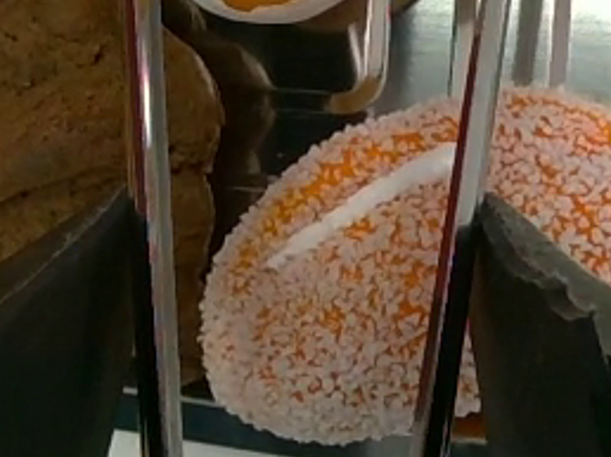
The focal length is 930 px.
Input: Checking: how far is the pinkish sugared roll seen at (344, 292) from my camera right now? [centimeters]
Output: 18.3 centimetres.
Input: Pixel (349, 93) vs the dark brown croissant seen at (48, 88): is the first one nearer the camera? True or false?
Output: False.
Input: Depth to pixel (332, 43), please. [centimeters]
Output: 22.8 centimetres.
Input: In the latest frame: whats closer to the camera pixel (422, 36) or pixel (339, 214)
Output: Pixel (339, 214).
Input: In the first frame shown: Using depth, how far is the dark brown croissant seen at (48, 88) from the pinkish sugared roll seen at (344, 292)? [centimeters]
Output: 7.7 centimetres.
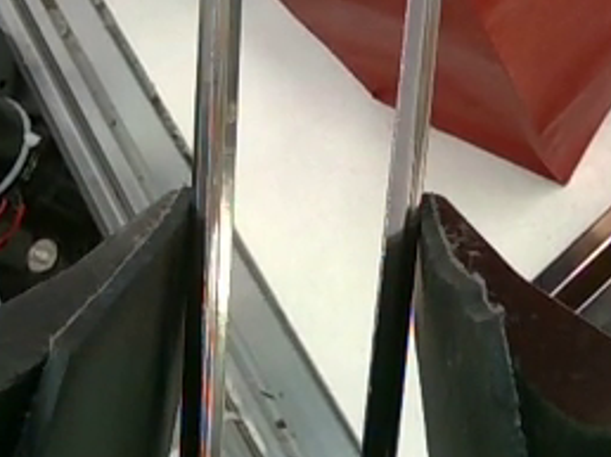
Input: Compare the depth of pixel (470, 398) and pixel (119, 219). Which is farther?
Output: Pixel (119, 219).
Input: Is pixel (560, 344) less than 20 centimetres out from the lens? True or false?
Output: True.
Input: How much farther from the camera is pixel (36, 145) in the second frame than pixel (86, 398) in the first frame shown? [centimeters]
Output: 42.2 centimetres.
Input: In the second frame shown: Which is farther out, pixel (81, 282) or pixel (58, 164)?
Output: Pixel (58, 164).
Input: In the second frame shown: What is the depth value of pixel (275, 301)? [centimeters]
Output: 46.5 centimetres.
